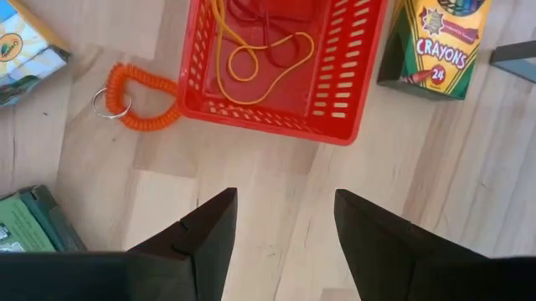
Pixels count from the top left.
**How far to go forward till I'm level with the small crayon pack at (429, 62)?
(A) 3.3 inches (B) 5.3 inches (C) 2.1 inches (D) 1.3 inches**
B

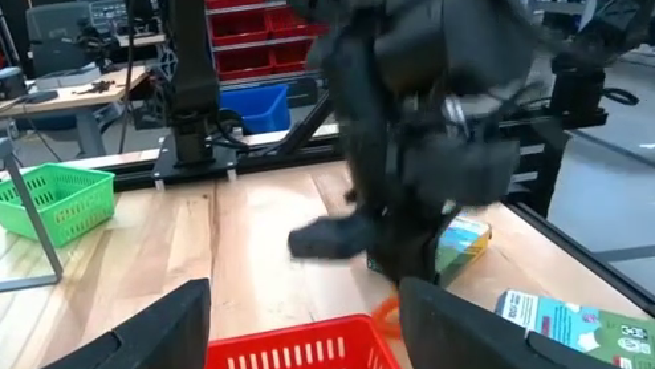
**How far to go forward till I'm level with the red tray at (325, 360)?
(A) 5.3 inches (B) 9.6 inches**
A

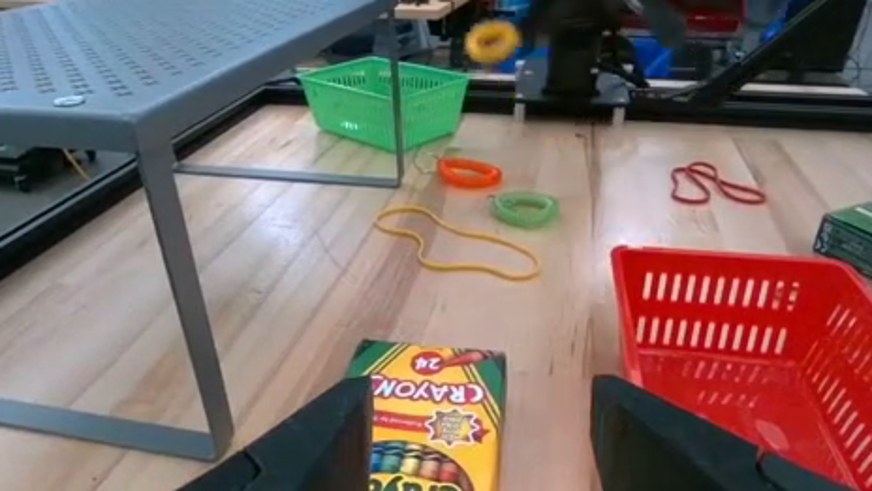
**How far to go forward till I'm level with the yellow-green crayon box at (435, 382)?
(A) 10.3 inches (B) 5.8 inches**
B

